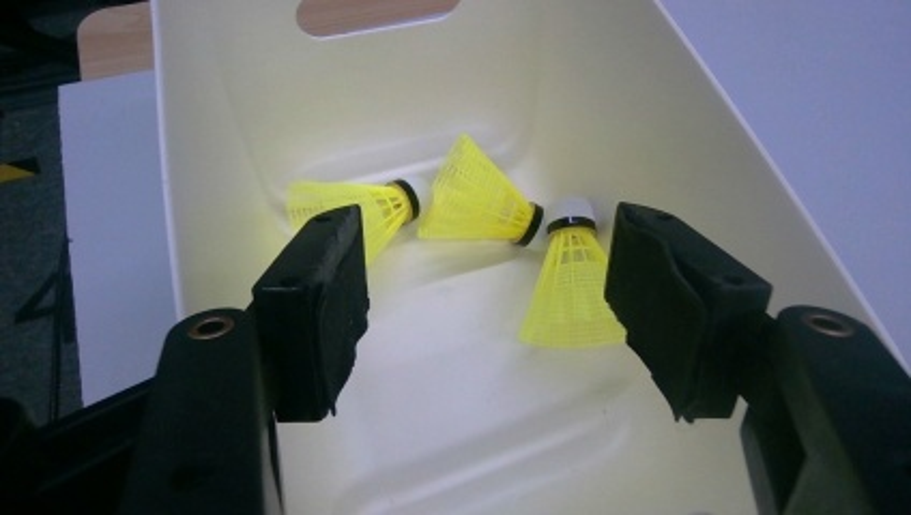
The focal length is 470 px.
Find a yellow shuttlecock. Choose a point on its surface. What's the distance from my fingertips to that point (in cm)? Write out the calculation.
Where the fingertips would meet: pixel (476, 237), depth ~ 10.8 cm
Yellow shuttlecock: pixel (480, 209), depth ~ 26.7 cm
Ahead = object depth - fingertip depth = 26.7 - 10.8 = 15.9 cm
Right of the fingertips ~ 0.9 cm
Down from the fingertips ~ -2.3 cm
Straight-line distance = sqrt(ahead**2 + right**2 + down**2) = sqrt(15.9**2 + 0.9**2 + (-2.3)**2) = 16.1 cm
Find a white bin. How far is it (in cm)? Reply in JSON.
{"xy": [484, 423], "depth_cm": 24.9}
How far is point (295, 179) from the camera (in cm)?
28.9
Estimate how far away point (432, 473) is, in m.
0.237
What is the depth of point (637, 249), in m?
0.095
